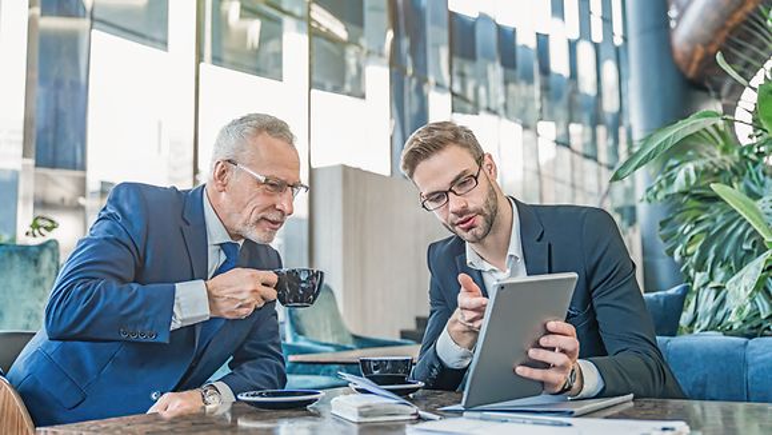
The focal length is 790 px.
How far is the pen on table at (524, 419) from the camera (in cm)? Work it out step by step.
Endpoints: (463, 415), (572, 423)
Real span: about 14.9 cm
Span in pixels = sqrt((572 - 463)^2 + (423 - 415)^2) = 109 px
Distance from the camera = focal length * real span / span in pixels = 790 * 14.9 / 109 = 108.0 cm
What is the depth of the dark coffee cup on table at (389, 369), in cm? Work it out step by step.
Endpoints: (360, 369), (411, 369)
Real span: about 9.5 cm
Span in pixels = 411 - 360 = 51 px
Distance from the camera = focal length * real span / span in pixels = 790 * 9.5 / 51 = 147.2 cm
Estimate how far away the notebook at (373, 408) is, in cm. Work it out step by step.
Endpoints: (329, 408), (415, 408)
Real span: about 13.0 cm
Span in pixels = 415 - 329 = 86 px
Distance from the camera = focal length * real span / span in pixels = 790 * 13.0 / 86 = 119.4 cm
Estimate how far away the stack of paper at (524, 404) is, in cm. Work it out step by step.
Endpoints: (438, 409), (619, 404)
Real span: about 28.0 cm
Span in pixels = sqrt((619 - 438)^2 + (409 - 404)^2) = 181 px
Distance from the camera = focal length * real span / span in pixels = 790 * 28.0 / 181 = 122.2 cm
